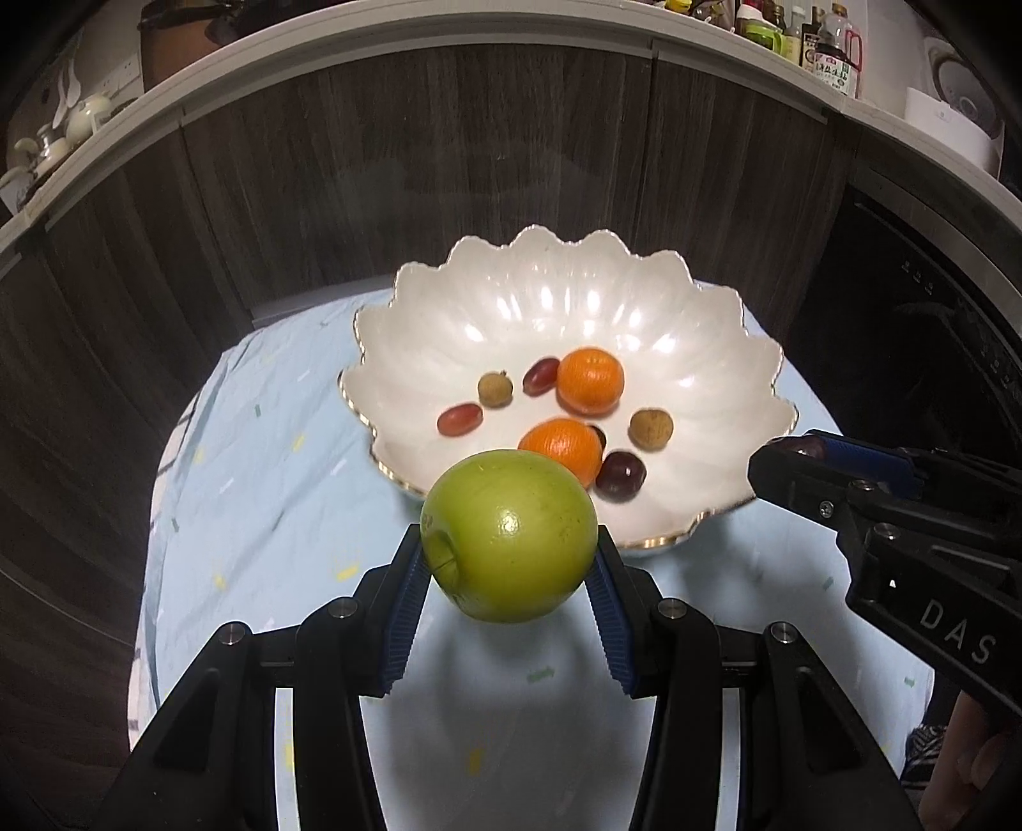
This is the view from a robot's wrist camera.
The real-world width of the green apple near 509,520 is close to 4 centimetres.
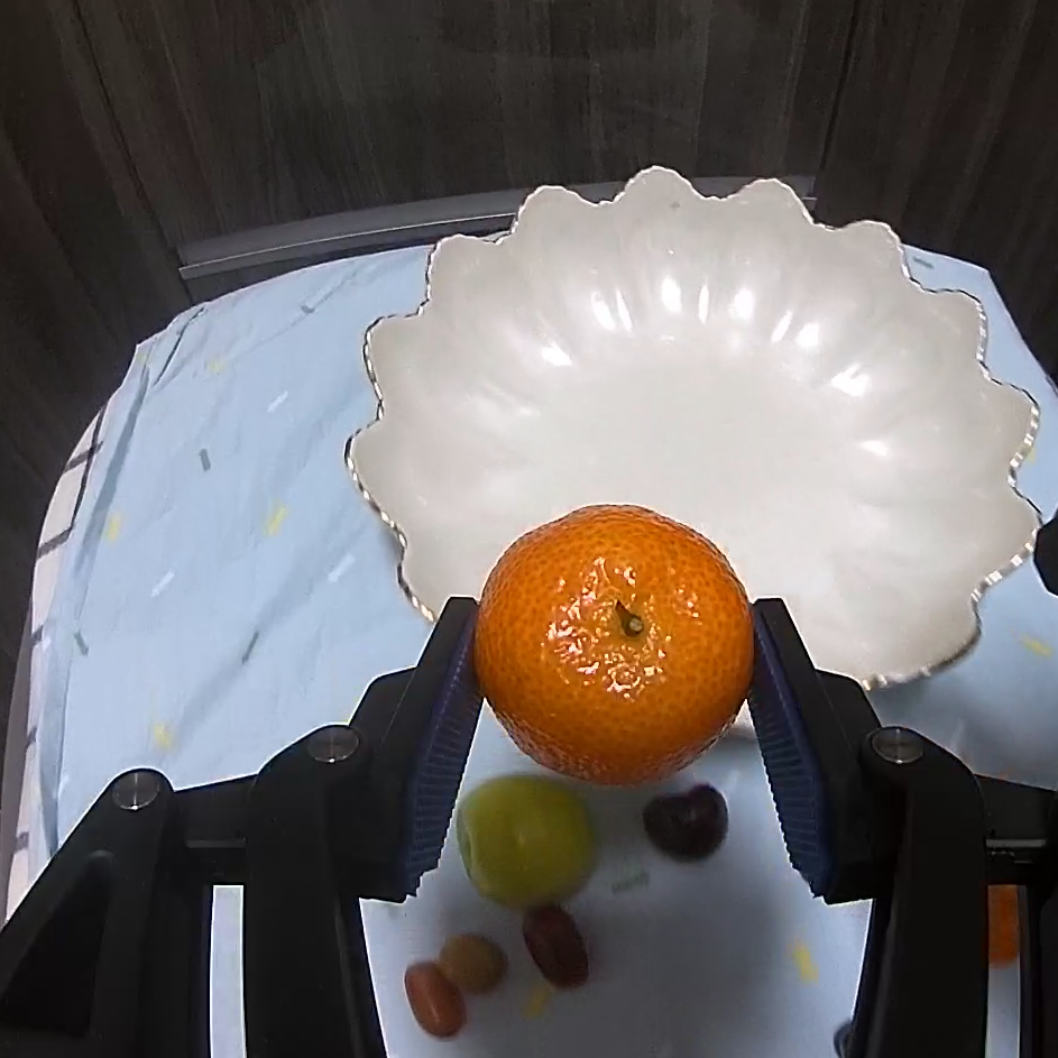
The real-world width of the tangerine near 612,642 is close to 4 centimetres.
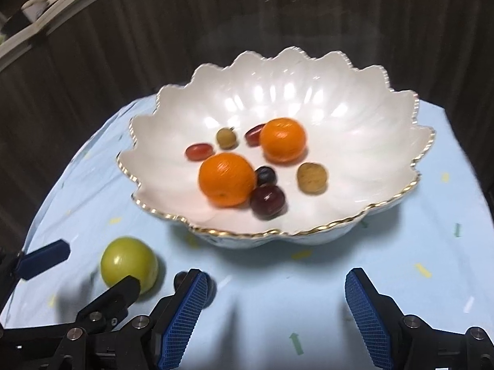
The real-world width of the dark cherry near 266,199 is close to 3 centimetres.
